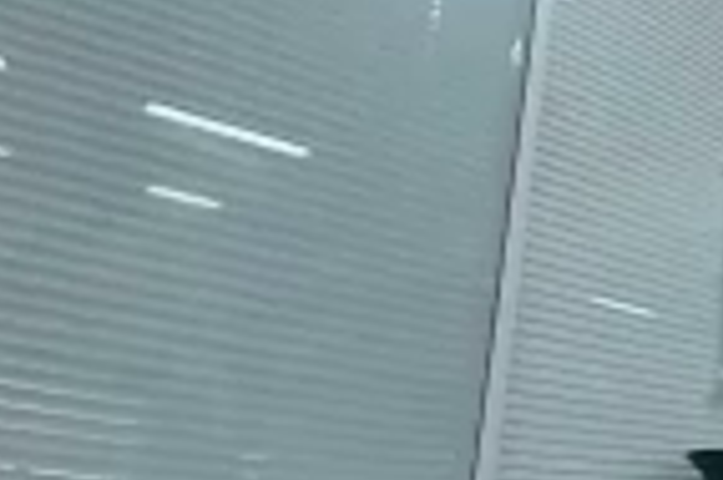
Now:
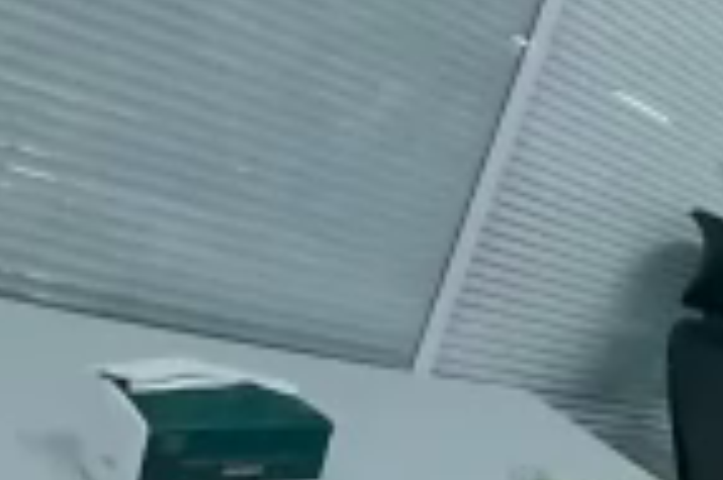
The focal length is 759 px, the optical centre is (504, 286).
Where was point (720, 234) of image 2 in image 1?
[721, 467]
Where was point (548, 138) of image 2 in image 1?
[528, 412]
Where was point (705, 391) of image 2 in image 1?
out of view
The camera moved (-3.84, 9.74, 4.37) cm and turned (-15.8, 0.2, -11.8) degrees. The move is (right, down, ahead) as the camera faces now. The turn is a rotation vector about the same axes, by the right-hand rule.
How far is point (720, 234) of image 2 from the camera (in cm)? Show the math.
In image 1: (721, 467)
Lens distortion: small
With the camera's turn undone = (721, 467) rotated by (15.8, -0.2, 11.8) degrees = (692, 294)
Parallax in y = 294 − 234 = 60 px
Pixels from centre = 294 − 286 = 8 px
Depth = (focal length × move down − pixels from centre × move ahead) ÷ parallax = (759 × 9.74 − 8 × 4.37) ÷ 60 = (7392.66 − 34.96) ÷ 60 = 7357.7 ÷ 60 = 122.6 cm
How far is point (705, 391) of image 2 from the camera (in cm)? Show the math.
In image 1: out of view, so can't triangulate
Estimated depth ≈ 113.4 cm
